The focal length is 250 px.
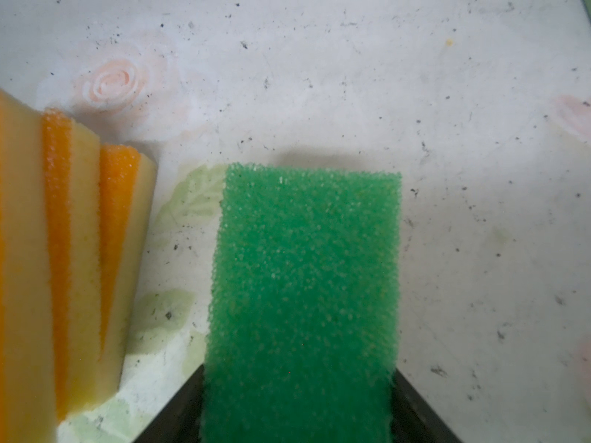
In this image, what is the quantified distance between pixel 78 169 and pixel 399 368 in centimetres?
17.2

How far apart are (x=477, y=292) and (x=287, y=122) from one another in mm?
134

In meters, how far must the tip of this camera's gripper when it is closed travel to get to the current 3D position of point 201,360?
0.056

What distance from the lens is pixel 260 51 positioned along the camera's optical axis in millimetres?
163

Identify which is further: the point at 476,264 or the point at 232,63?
the point at 232,63

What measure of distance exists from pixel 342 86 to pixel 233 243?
0.385 feet

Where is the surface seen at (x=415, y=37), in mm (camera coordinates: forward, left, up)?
(160, -75, 107)

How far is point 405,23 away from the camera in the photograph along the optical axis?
0.535 ft

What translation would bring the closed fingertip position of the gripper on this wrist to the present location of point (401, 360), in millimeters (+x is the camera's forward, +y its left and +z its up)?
(27, -53, -9)

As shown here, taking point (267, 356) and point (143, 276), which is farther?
point (143, 276)

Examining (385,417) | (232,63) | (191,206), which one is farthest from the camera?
(232,63)

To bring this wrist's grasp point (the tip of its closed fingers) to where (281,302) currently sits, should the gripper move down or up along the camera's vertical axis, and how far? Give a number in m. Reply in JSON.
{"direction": "up", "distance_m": 0.029}

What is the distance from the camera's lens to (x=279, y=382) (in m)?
0.079

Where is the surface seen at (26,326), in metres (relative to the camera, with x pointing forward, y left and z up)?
(0.077, 0.085, -0.031)

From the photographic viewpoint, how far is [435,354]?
11.9cm

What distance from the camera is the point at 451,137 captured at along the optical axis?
0.144 metres

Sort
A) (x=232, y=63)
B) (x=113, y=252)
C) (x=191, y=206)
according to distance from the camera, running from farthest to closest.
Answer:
(x=232, y=63), (x=191, y=206), (x=113, y=252)

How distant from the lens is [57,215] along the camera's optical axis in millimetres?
99

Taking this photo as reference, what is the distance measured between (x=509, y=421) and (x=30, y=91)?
32.1 cm

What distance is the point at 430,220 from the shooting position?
0.134 m

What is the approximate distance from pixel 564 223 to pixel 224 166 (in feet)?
0.610

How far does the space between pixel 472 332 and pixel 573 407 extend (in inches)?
2.04

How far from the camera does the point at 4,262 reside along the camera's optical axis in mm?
77

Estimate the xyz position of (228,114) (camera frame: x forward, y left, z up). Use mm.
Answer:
(154, 41, 60)

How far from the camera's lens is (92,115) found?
15.8 cm

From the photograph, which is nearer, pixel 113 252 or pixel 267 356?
pixel 267 356

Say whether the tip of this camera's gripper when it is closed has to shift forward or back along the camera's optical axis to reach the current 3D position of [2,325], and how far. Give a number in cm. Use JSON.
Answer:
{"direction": "back", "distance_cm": 2.0}
